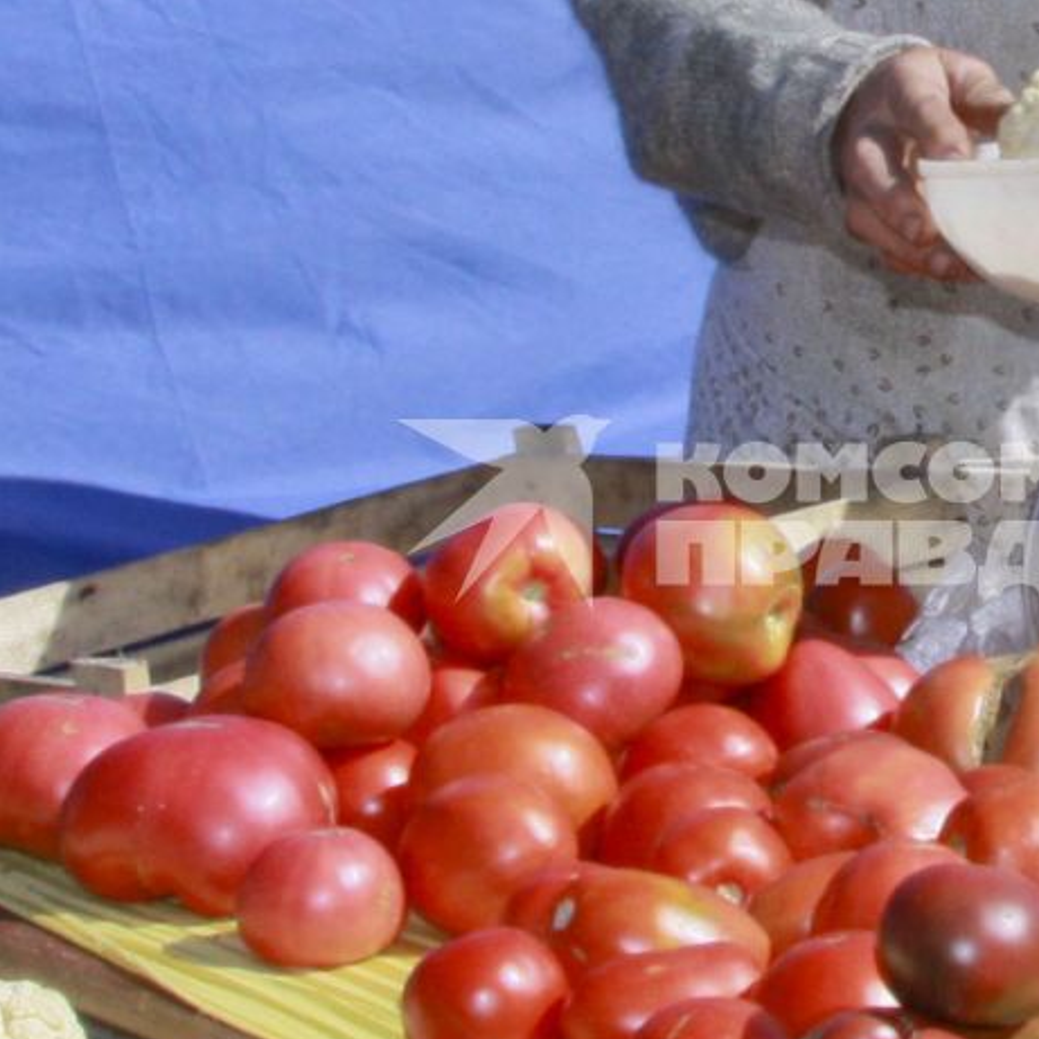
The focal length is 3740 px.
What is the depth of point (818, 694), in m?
3.195
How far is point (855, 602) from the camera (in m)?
3.428
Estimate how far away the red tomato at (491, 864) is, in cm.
285.2
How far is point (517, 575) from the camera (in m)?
3.268
